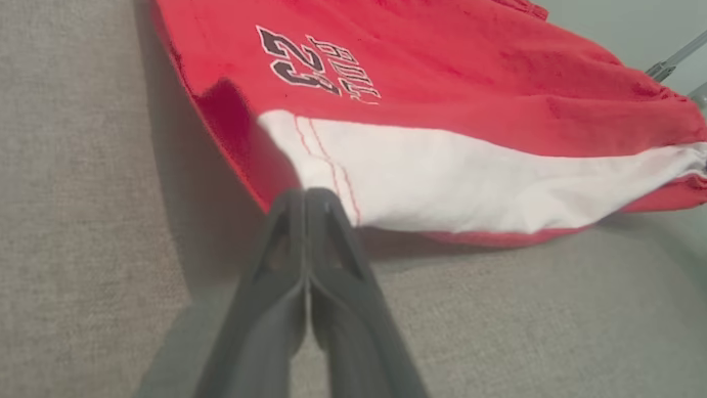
the spot at pixel (x=699, y=32) distance from viewpoint = 48.1 inches
estimated depth of the spot at pixel (x=696, y=146) = 12.5 inches
the spot at pixel (x=199, y=54) depth from viewpoint = 6.7 inches
distance from the spot at pixel (x=199, y=54) to the spot at pixel (x=602, y=140) = 8.8 inches
camera distance the spot at pixel (x=537, y=290) minus the spot at pixel (x=513, y=374) = 1.4 inches
the spot at pixel (x=602, y=140) distance from lens = 11.2 inches
the spot at pixel (x=699, y=32) to the spot at pixel (x=513, y=374) dist = 53.4 inches
